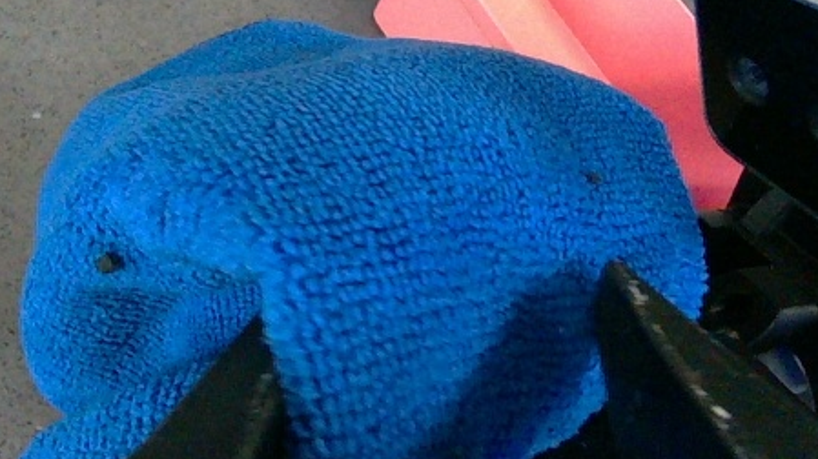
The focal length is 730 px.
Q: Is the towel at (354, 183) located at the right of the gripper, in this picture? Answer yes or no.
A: no
